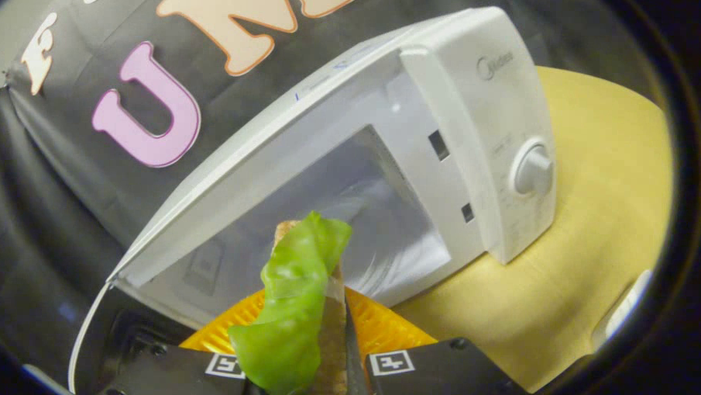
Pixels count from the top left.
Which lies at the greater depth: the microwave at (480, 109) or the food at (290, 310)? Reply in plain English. Between the food at (290, 310) and the microwave at (480, 109), the one that lies farther from the camera is the microwave.
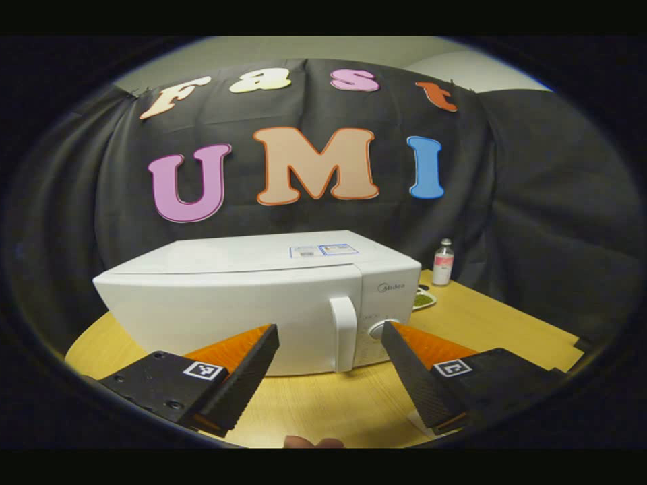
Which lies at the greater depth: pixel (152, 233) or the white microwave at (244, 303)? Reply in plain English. Between the white microwave at (244, 303) and pixel (152, 233), the one that lies farther from the camera is pixel (152, 233).
